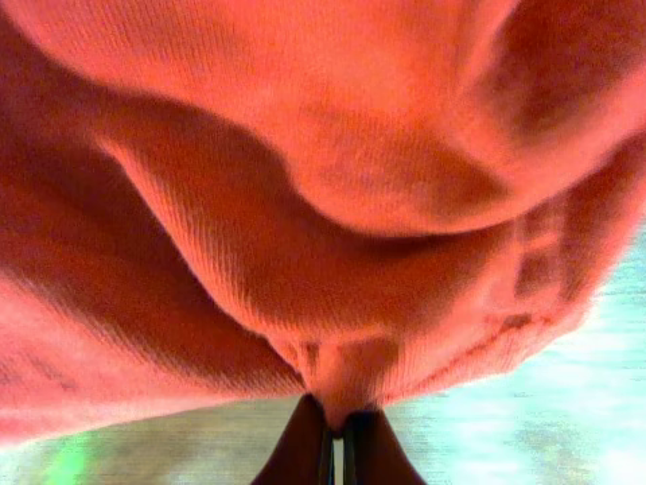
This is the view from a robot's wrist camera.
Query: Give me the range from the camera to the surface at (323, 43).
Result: 0.07m.
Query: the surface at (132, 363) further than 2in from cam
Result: Yep.
